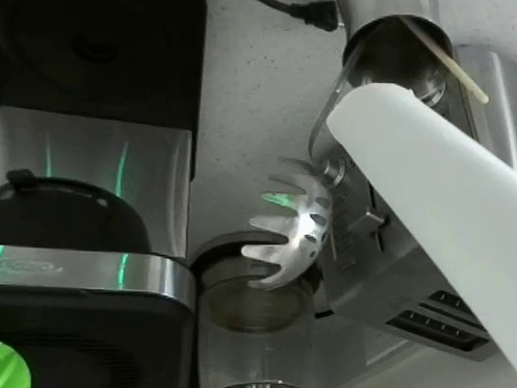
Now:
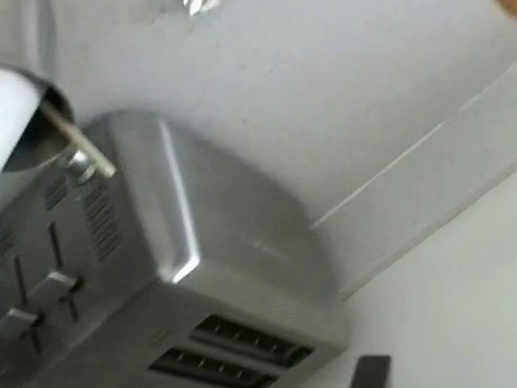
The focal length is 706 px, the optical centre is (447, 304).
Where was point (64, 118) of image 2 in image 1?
[451, 58]
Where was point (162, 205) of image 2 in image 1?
[496, 133]
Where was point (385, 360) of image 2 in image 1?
moved
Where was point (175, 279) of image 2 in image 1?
hidden
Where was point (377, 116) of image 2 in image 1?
out of view
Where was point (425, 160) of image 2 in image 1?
out of view
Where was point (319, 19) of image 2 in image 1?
out of view
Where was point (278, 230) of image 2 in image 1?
out of view
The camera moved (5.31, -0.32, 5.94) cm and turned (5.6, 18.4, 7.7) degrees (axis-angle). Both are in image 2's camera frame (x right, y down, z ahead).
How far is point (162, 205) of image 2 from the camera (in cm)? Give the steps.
In image 1: (496, 133)
Lens distortion: small
Without the rotation = (496, 133) rotated by (-5.6, -18.4, -7.7) degrees = (248, 211)
Disparity in x = 248 - 162 = 86 px
Pixels from centre = 248 - 447 = -199 px
Depth = (focal length · move right - pixels from centre · move ahead) / disparity = (706 · 5.31 - (-199) · 5.94) / 86 = (3748.86 - (-1182.06)) / 86 = 4930.92 / 86 = 57.3 cm
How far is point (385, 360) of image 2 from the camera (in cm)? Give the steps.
In image 1: it moved, so can't triangulate
Depth ≈ 15.4 cm
